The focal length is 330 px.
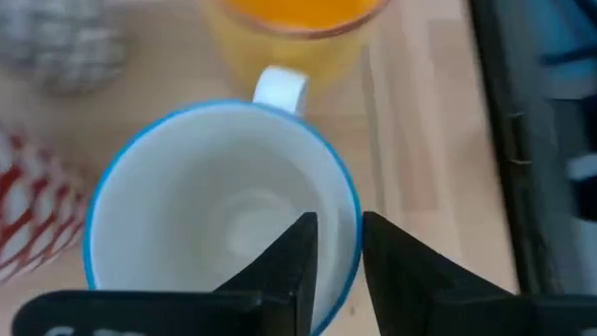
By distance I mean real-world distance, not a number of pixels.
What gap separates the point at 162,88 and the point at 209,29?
52 millimetres

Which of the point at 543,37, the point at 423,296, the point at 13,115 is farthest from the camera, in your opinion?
the point at 543,37

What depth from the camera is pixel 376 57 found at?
0.294 m

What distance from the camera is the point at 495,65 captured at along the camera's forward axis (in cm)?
30.2

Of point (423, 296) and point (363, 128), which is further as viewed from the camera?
point (363, 128)

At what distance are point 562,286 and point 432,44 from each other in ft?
0.775

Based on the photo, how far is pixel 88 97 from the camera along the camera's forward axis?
20.7 cm

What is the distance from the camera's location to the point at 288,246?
79 millimetres

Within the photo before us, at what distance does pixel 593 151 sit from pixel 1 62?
1.349 ft

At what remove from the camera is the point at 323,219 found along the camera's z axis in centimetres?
11.0

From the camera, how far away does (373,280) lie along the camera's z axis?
0.091 meters

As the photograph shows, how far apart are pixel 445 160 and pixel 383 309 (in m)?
0.230

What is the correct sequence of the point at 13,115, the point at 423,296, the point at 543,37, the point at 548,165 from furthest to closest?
the point at 543,37 → the point at 548,165 → the point at 13,115 → the point at 423,296

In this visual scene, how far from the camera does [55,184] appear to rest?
14.9cm

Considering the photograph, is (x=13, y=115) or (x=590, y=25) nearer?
(x=13, y=115)

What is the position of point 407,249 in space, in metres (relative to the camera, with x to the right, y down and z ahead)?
(0.026, 0.019, 0.077)

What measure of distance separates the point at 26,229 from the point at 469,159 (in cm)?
30.4

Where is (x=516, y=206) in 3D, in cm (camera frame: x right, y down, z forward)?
(18.9, 3.3, 27.8)

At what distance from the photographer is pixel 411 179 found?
0.899 feet

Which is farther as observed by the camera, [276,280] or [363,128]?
[363,128]

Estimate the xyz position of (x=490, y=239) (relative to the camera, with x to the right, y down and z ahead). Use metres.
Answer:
(0.165, 0.061, 0.275)

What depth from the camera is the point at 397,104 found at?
0.287m
